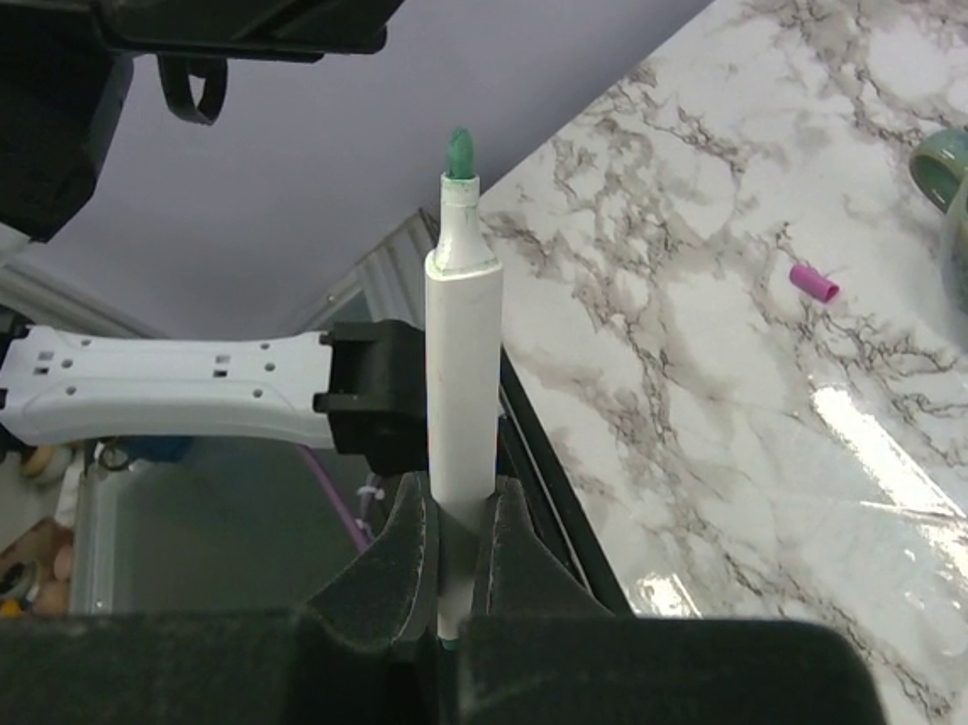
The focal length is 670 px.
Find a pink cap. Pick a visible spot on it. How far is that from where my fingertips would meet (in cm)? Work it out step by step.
Where the fingertips would meet: pixel (470, 495), depth ≈ 14.9 cm
Pink cap: pixel (807, 280), depth ≈ 41.9 cm
Ahead = object depth - fingertip depth = 41.9 - 14.9 = 27.0 cm
Right of the fingertips ≈ 20.2 cm
Down from the fingertips ≈ -10.0 cm
Straight-line distance = sqrt(ahead^2 + right^2 + down^2) = sqrt(27.0^2 + 20.2^2 + (-10.0)^2) = 35.2 cm
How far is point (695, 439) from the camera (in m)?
0.426
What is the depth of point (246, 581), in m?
0.611
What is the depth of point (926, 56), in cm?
44.3
